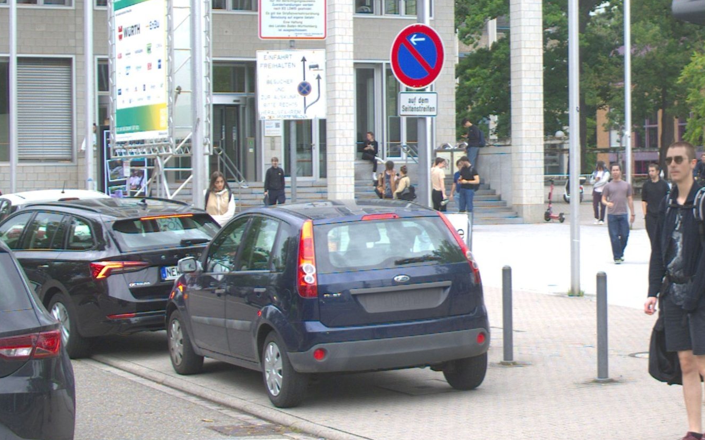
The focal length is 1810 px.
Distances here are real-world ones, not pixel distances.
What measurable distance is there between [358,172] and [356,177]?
161 mm

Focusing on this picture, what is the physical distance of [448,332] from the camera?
42.4 ft

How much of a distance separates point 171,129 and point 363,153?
647 inches

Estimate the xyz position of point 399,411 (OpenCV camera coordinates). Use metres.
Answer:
(0.33, 1.36, 12.83)

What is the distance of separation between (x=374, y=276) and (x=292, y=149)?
38.8 metres

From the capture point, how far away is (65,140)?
162 feet

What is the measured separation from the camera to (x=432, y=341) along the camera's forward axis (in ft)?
42.3

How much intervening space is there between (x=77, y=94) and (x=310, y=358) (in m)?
37.8

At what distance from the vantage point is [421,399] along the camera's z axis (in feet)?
44.1

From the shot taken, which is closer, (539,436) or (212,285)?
(539,436)

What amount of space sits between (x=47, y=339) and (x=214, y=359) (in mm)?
7207

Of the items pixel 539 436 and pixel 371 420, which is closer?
pixel 539 436

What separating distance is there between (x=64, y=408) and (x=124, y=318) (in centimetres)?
841

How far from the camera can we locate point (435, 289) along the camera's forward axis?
13.0 m

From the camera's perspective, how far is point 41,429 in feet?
26.4

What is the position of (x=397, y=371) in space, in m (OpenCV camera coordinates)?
(0.32, 1.07, 12.83)

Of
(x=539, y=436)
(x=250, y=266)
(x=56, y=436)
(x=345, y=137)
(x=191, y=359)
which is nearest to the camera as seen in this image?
(x=56, y=436)

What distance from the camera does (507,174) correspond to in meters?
50.4

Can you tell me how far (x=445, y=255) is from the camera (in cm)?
1303

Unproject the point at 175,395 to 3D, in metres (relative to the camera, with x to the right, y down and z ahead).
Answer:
(-1.40, 1.39, 14.46)

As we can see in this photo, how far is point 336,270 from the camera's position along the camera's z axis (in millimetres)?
12977

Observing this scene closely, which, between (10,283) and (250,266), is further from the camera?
(250,266)

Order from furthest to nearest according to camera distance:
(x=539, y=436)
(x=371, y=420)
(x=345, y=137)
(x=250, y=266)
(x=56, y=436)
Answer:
1. (x=345, y=137)
2. (x=250, y=266)
3. (x=371, y=420)
4. (x=539, y=436)
5. (x=56, y=436)
